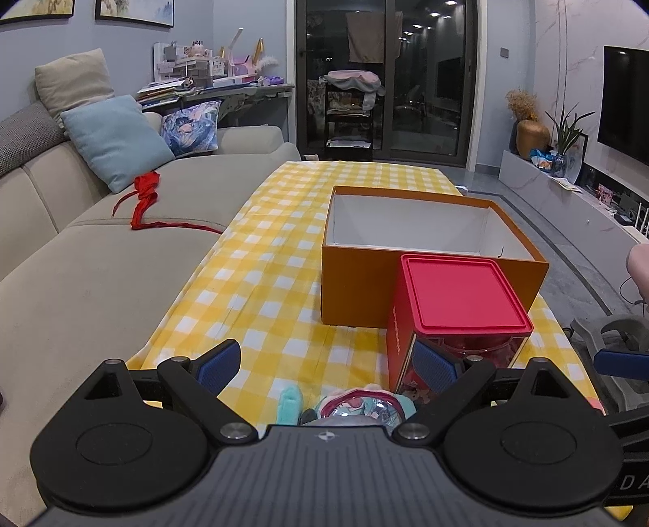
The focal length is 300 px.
As far as I can tell, the point at column 504, row 46 is 6.0 feet from the camera.
The picture puts the point at column 498, row 123 at a depth of 7.4 feet.
The 3D distance between the point at column 569, row 198 and the point at column 344, row 395 comes to 6.6 feet.
The camera's distance to the point at column 376, row 142 comes out to 8.7 feet.
